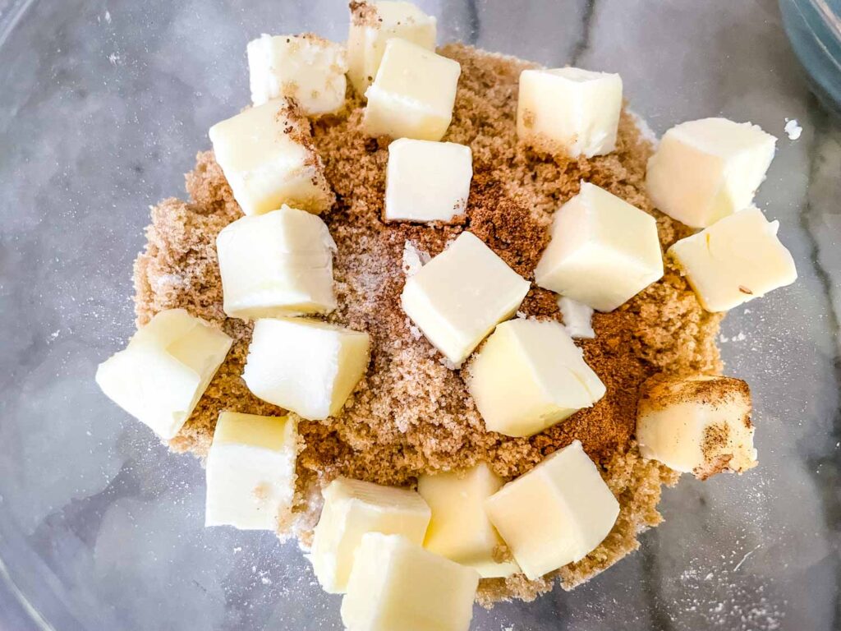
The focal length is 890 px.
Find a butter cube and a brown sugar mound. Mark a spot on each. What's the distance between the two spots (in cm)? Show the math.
Butter cube: at (554, 513), depth ~ 15.8 cm
Brown sugar mound: at (404, 360), depth ~ 16.7 cm
Difference in the image plane ~ 3.8 cm
Depth difference = 16.7 - 15.8 = 0.9 cm
Distance = sqrt(difference in the image plane**2 + depth difference**2) = sqrt(3.8**2 + 0.9**2) = 3.9 cm
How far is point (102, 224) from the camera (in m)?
0.204
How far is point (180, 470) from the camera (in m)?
0.199
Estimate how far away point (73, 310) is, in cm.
19.9
